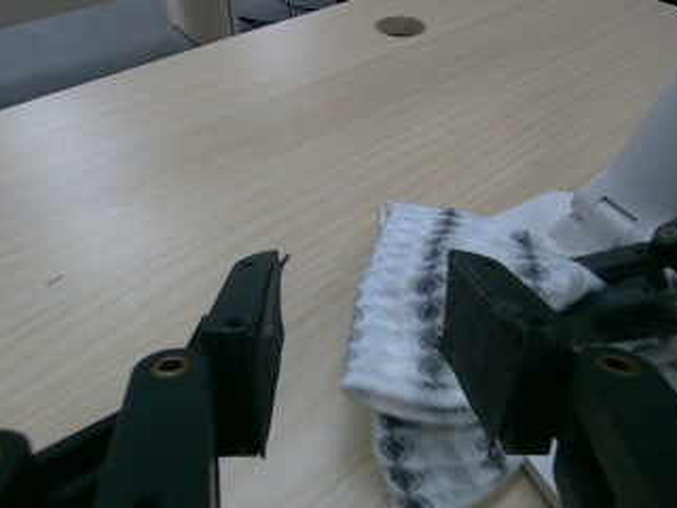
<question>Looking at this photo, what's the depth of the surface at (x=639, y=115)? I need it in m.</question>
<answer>0.343 m.</answer>
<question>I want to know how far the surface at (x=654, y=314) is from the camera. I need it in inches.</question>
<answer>6.0 in.</answer>
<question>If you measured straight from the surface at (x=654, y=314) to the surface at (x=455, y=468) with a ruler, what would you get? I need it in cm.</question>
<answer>8.4 cm.</answer>
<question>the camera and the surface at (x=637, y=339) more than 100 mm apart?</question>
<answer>Yes.</answer>
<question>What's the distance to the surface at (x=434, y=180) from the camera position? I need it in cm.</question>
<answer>29.2 cm.</answer>
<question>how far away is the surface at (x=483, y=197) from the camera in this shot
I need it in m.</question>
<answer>0.283 m.</answer>
